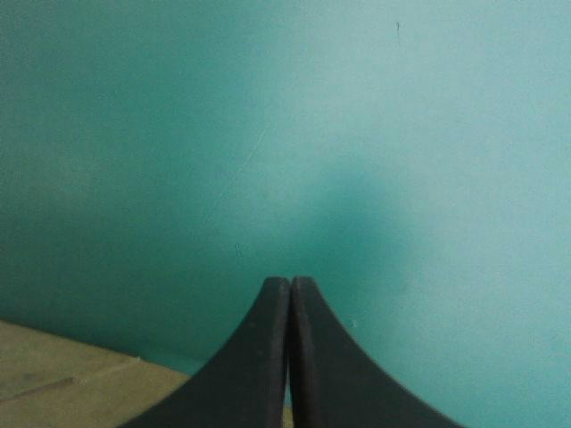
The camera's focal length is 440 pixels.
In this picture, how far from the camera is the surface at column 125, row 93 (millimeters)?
267 mm
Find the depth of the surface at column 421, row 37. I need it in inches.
9.4 in
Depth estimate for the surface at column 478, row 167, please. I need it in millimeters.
233 mm
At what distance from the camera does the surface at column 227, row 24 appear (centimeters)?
25.7 cm
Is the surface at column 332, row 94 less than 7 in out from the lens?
no
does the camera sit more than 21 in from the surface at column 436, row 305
no
